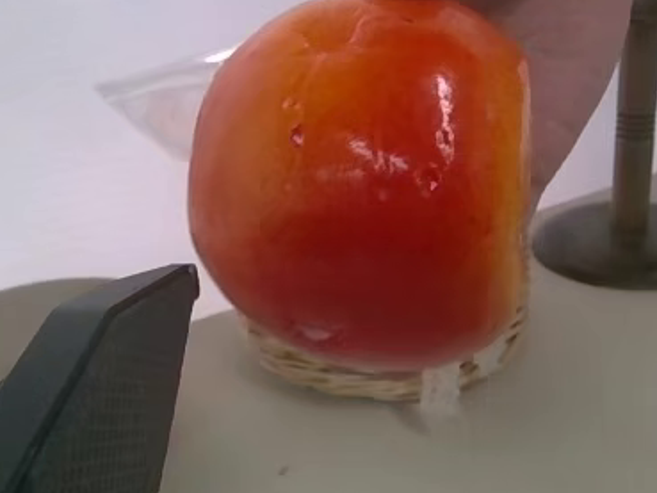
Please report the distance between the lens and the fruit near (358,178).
about 10.0 centimeters

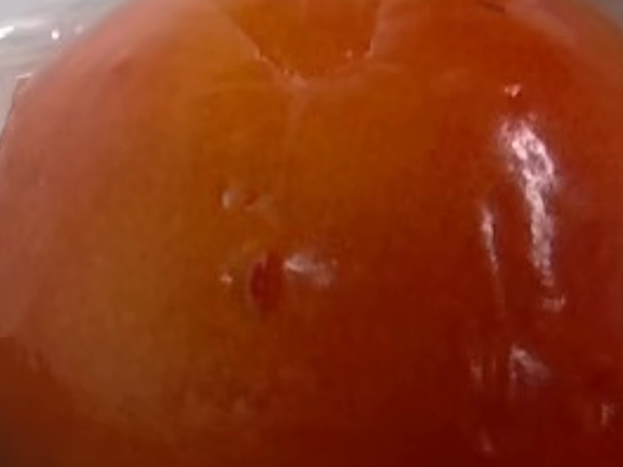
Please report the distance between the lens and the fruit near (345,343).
about 6.5 centimeters

